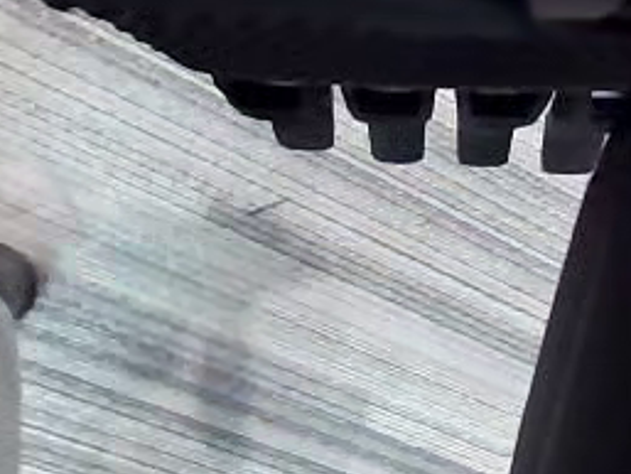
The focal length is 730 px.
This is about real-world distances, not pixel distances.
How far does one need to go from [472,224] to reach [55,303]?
0.994 ft

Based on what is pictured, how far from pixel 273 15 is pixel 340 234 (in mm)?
499

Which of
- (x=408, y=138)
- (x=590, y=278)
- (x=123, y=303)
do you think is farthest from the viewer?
(x=123, y=303)

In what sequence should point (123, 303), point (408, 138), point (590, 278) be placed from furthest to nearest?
point (123, 303)
point (408, 138)
point (590, 278)

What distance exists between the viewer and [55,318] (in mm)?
525

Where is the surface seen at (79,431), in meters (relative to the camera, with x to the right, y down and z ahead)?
(-0.154, 0.130, 0.530)

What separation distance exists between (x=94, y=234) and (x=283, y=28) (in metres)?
0.488

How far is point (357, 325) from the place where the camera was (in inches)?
22.13

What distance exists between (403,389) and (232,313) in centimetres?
14.5

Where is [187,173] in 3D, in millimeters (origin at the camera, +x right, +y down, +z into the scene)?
(-86, -45, 538)

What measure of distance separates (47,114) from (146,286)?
0.128 metres

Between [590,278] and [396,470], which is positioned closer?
[590,278]

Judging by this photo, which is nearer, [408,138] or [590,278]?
[590,278]

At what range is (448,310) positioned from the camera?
0.575 metres

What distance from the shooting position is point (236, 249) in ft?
1.791

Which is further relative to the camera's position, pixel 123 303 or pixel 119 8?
pixel 123 303

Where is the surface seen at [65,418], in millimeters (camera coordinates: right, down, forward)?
(-162, 121, 528)

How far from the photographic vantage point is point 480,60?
6.0 centimetres

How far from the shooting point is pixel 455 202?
57.3 cm

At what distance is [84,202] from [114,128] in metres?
0.053

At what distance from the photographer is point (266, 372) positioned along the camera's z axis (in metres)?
0.552

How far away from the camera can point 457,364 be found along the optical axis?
1.892ft

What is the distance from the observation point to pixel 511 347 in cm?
58.5
